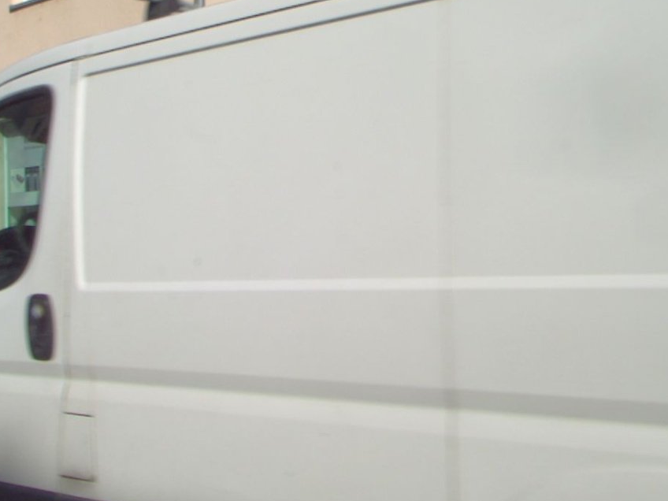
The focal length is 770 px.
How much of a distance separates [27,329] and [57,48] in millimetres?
947

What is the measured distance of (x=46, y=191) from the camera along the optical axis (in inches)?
100

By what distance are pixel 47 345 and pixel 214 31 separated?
1148 millimetres

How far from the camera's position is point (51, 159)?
2.56 meters

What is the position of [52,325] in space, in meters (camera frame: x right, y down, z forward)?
(-0.94, 0.24, 2.51)

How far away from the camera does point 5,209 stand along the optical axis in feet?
8.28

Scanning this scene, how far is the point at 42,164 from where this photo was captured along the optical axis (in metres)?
2.63

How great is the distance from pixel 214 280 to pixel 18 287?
2.78 feet

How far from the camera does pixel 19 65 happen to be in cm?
272

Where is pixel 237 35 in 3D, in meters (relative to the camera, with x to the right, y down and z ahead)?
(-0.29, -0.61, 2.26)

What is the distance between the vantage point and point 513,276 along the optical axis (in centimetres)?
185

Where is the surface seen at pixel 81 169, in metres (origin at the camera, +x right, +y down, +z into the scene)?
(-0.85, -0.26, 2.53)

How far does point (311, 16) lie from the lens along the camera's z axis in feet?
6.96

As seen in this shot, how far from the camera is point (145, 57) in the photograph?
2.43 metres

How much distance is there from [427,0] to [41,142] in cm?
136

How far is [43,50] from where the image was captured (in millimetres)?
2640

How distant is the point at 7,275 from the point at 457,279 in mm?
1634
